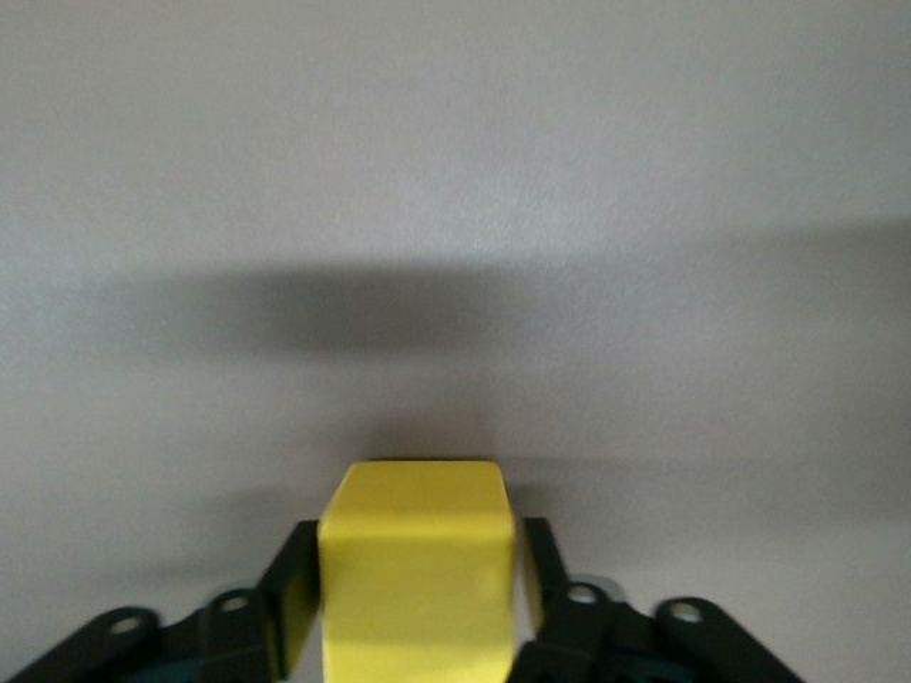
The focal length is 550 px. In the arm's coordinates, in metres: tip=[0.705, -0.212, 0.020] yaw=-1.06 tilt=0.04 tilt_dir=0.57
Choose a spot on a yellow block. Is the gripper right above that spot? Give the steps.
Yellow block: at (413, 569)
Where the gripper would land: (422, 544)
Offset right in the image ~ -0.001 m
Offset up in the image ~ 0.006 m (measured parallel to the ground, though from here the point appears below the landing spot)
Image right, in the arm's axes = (cos(yaw), sin(yaw)) = (cos(-1.06), sin(-1.06)) = (0.489, -0.872)
Image up, in the arm's axes = (-sin(yaw), cos(yaw)) = (0.872, 0.489)
Move = offset right * image right + offset up * image up = -0.001 * (0.489, -0.872) + 0.006 * (0.872, 0.489) = (0.005, 0.004) m
Target = tip + move = (0.705, -0.212) + (0.005, 0.004) = (0.710, -0.208) m
Length of the move = sqrt(0.005**2 + 0.004**2) = 0.006 m
Lined up (within 0.02 m)? 0.006 < 0.02, so yes
